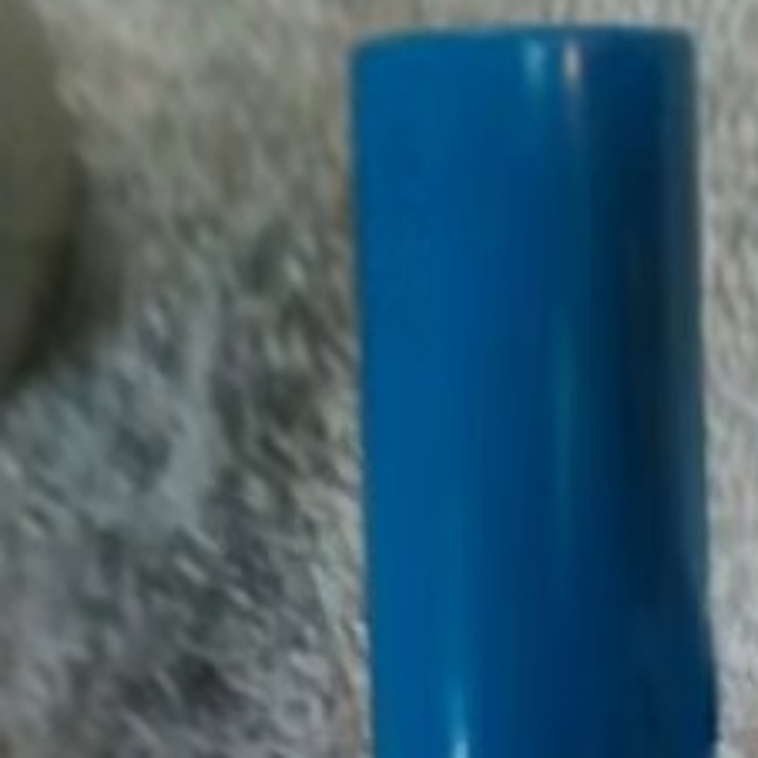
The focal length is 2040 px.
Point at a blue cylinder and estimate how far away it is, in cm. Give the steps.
Pixel: (531, 266)
Opposite edges: (369, 590), (705, 580)
Size in the image = √((705 - 369)² + (590 - 580)²) = 336 px
Physical size ≈ 1.5 cm
Depth = focal length × physical size / size in the image = 2040 × 1.5 / 336 = 9.1 cm
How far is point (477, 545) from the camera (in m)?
0.088
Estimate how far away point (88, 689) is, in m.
0.147
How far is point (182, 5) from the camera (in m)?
0.142
